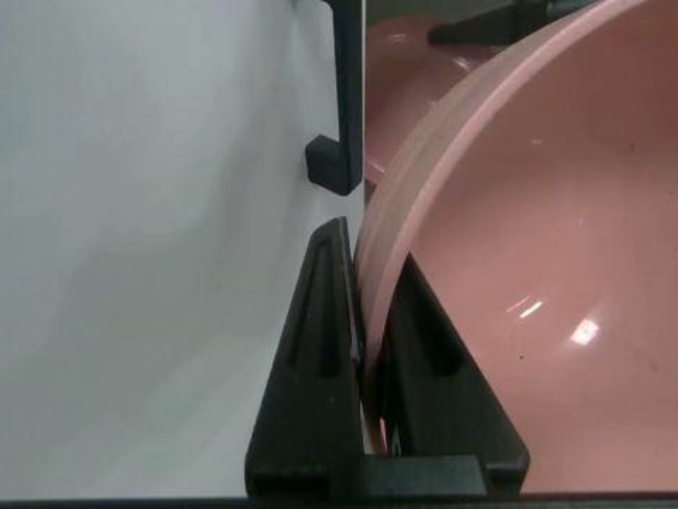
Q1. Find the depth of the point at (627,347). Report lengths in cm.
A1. 16

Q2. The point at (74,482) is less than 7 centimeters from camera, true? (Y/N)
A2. N.

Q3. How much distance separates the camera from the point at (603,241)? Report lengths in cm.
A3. 16

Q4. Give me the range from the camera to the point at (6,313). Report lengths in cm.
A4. 11

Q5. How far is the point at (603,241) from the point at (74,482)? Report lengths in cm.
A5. 21

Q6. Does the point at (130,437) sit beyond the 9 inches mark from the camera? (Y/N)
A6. N.

